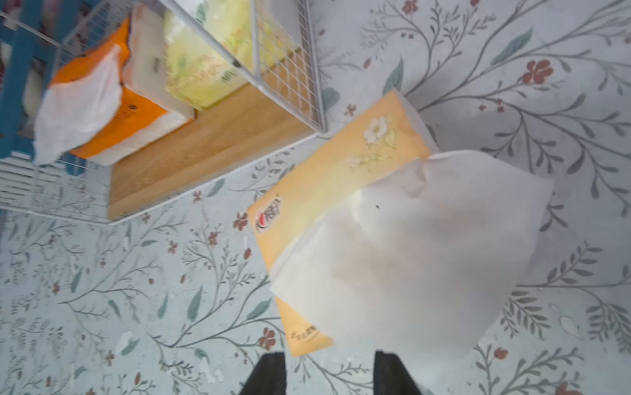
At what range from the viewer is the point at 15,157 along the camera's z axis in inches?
17.68

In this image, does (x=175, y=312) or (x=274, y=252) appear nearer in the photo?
(x=274, y=252)

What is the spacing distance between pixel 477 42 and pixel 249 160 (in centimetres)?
20.2

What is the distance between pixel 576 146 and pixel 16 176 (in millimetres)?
685

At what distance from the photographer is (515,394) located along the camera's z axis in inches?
6.63

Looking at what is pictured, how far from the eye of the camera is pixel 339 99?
267 millimetres

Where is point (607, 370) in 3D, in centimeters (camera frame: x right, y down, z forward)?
(14.1, 7.8, 15.1)

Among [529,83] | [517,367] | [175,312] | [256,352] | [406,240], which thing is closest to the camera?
[406,240]

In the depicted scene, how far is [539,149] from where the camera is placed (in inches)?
7.23

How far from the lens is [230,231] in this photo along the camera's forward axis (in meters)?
0.303

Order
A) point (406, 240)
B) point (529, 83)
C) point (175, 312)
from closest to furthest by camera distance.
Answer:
point (406, 240), point (529, 83), point (175, 312)

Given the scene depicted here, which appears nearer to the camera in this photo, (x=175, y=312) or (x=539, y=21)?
(x=539, y=21)

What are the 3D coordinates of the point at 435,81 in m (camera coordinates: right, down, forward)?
(0.086, -0.078, 0.225)

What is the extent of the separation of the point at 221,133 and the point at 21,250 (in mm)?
459

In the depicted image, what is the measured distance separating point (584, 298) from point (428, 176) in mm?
104

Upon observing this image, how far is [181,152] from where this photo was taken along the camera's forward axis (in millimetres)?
344

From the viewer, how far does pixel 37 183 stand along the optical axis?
0.544 m

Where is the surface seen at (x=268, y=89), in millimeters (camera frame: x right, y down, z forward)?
(-30, -64, 205)

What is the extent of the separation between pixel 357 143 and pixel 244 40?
14.1 centimetres

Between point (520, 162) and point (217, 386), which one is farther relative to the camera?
point (217, 386)

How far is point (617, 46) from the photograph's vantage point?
173mm

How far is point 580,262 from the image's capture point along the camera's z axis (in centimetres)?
16.3

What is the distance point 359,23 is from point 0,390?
2.124 feet
